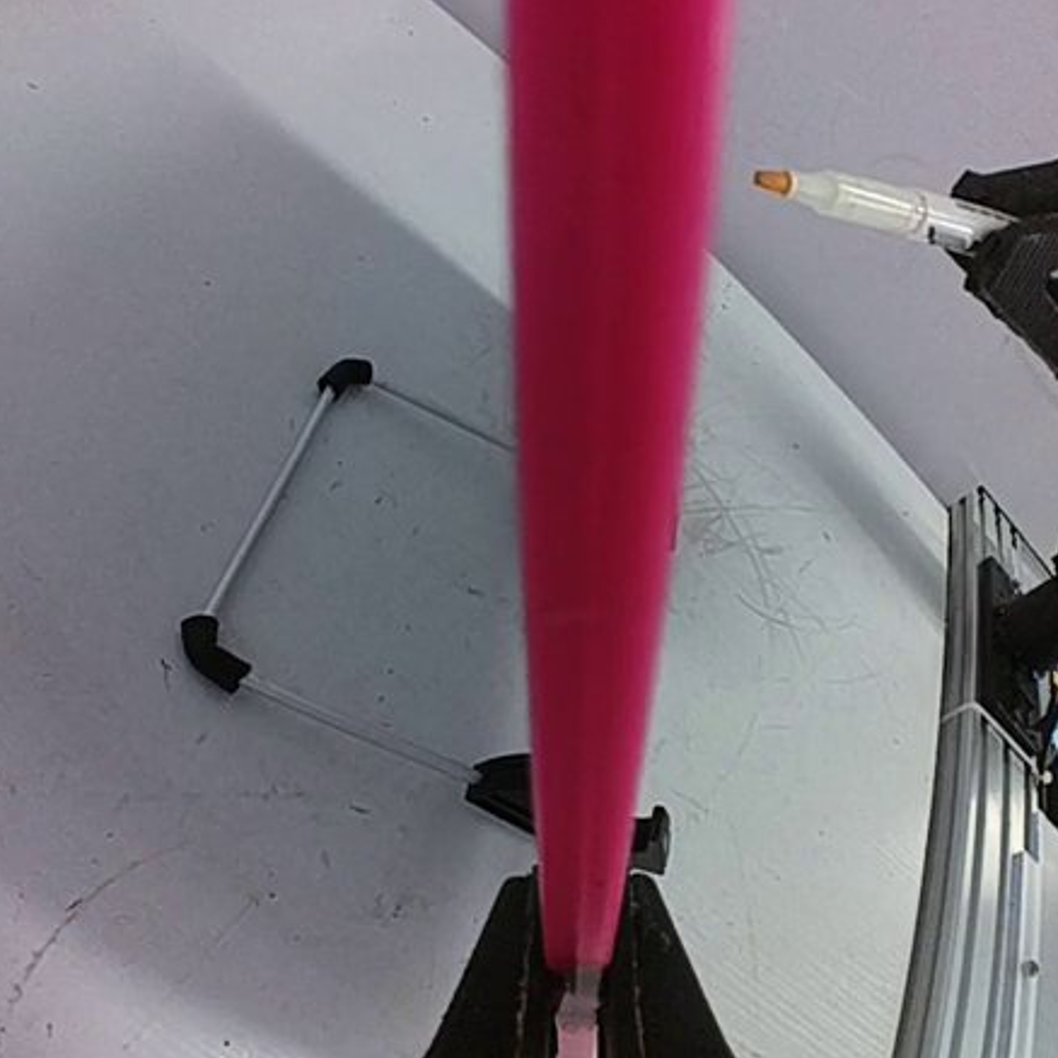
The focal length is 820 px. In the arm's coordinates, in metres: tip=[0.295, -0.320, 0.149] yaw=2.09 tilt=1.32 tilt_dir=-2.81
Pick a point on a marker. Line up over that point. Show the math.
Marker: pixel (904, 211)
Spot straight below the gripper: (257, 1009)
Offset right in the image: about 0.022 m
Offset up in the image: about 0.104 m
Image right, in the arm's axes = (cos(yaw), sin(yaw)) = (cos(2.09), sin(2.09)) = (-0.496, 0.868)
Image up, in the arm's axes = (-sin(yaw), cos(yaw)) = (-0.868, -0.496)
Move = offset right * image right + offset up * image up = 0.022 * (-0.496, 0.868) + 0.104 * (-0.868, -0.496) = (-0.101, -0.032) m
Goal = tip + move = (0.295, -0.320) + (-0.101, -0.032) = (0.194, -0.352) m
Distance to move = sqrt((-0.101)^2 + (-0.032)^2) = 0.106 m
Lined up to begin with (within 0.02 m)? 0.106 >= 0.02, so no
